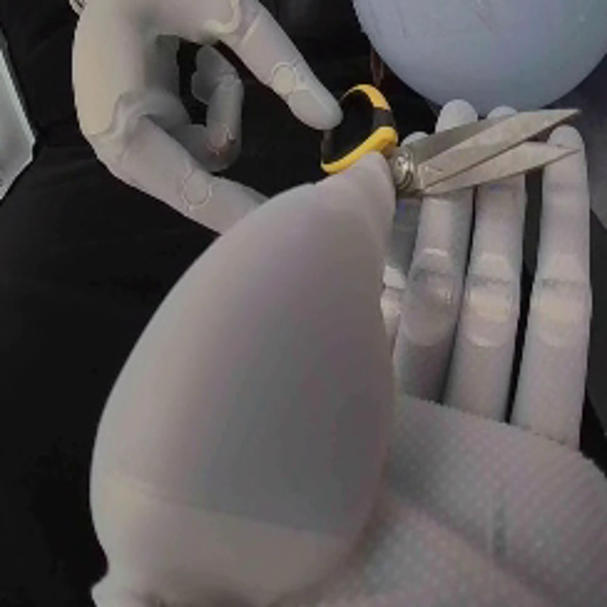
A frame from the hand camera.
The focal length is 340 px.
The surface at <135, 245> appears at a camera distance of 862 millimeters.
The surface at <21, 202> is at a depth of 1078 millimeters.
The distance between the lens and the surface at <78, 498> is 525 millimeters.
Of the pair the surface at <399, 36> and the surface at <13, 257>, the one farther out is the surface at <13, 257>.
